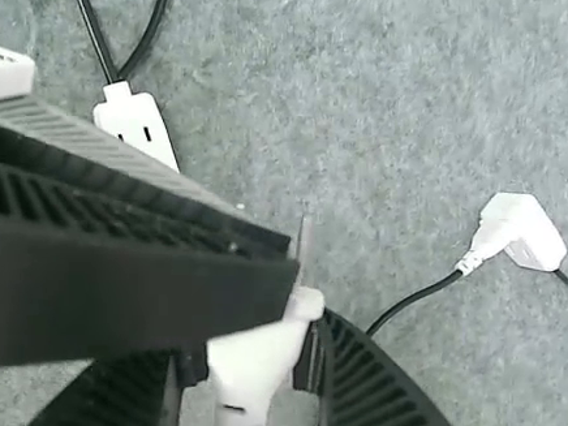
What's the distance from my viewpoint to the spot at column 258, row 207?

31.0 centimetres

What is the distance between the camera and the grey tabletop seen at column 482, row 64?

35.5 centimetres

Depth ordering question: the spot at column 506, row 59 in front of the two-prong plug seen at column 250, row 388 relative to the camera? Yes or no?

No

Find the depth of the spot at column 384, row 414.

9.3 centimetres

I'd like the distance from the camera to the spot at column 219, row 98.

29.9 centimetres

